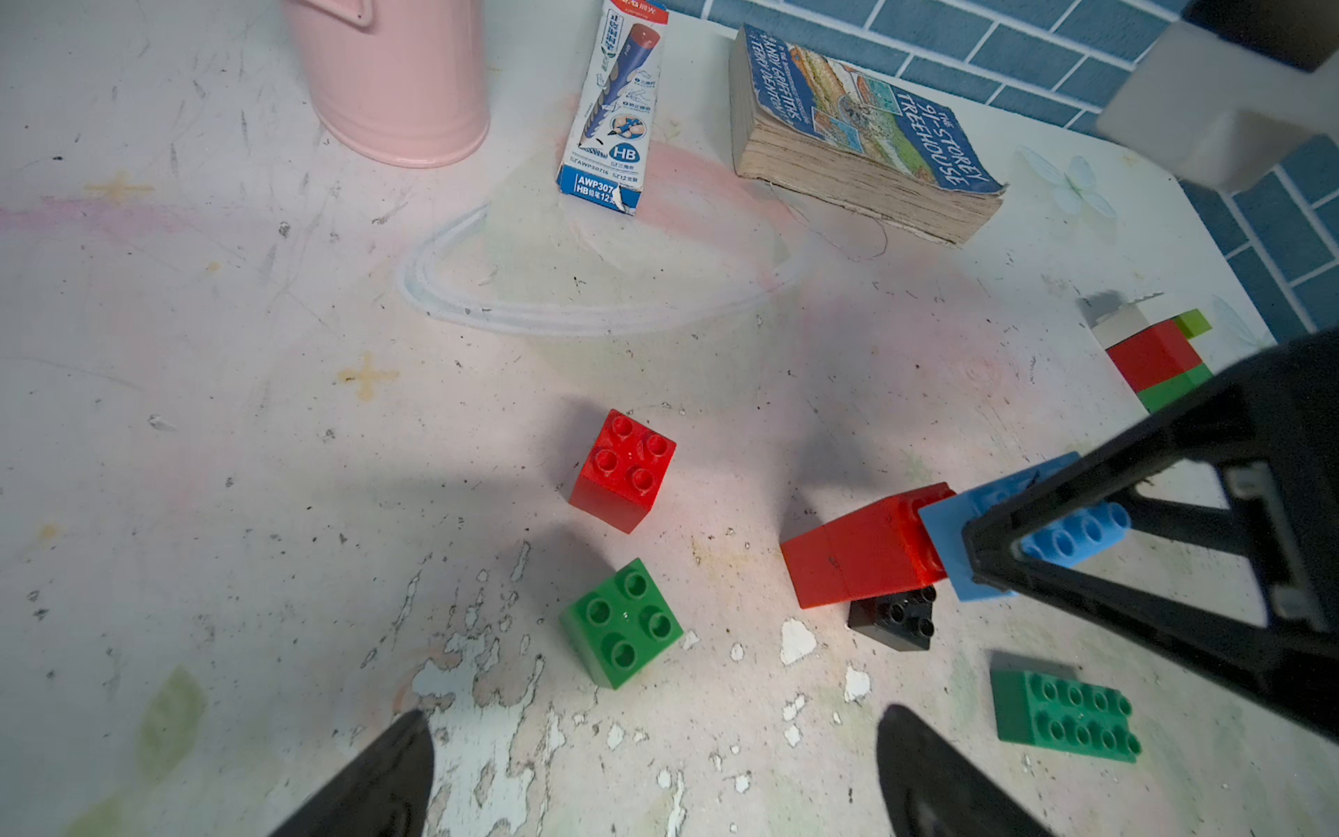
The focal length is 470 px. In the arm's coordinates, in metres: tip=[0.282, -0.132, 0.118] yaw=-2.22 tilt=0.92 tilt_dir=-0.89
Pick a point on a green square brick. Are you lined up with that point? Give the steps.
Green square brick: pixel (621, 623)
Where the gripper would land, going straight down: (572, 690)
Offset right in the image ≈ 0.009 m
Offset up in the image ≈ 0.022 m
Image right, in the arm's axes = (cos(yaw), sin(yaw)) = (cos(-2.22), sin(-2.22)) = (-0.605, -0.797)
Image up, in the arm's axes = (-sin(yaw), cos(yaw)) = (0.797, -0.605)
Move = offset right × image right + offset up × image up = 0.009 × (-0.605, -0.797) + 0.022 × (0.797, -0.605) = (0.012, -0.020) m
New position = tip + move = (0.282, -0.132) + (0.012, -0.020) = (0.294, -0.152) m
Length of the move = √(0.012² + (-0.020)²) = 0.023 m
Lined up (within 0.02 m)? 0.023 ≥ 0.02, so no
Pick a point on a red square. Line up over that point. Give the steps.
Red square: pixel (621, 478)
Where the gripper would land, going straight down: (572, 690)
Offset right in the image ≈ 0.008 m
Offset up in the image ≈ 0.074 m
Image right, in the arm's axes = (cos(yaw), sin(yaw)) = (cos(-2.22), sin(-2.22)) = (-0.605, -0.797)
Image up, in the arm's axes = (-sin(yaw), cos(yaw)) = (0.797, -0.605)
Move = offset right × image right + offset up × image up = 0.008 × (-0.605, -0.797) + 0.074 × (0.797, -0.605) = (0.054, -0.051) m
New position = tip + move = (0.282, -0.132) + (0.054, -0.051) = (0.336, -0.183) m
Length of the move = √(0.054² + (-0.051)²) = 0.074 m
Lined up to begin with (within 0.02 m)? 0.074 ≥ 0.02, so no
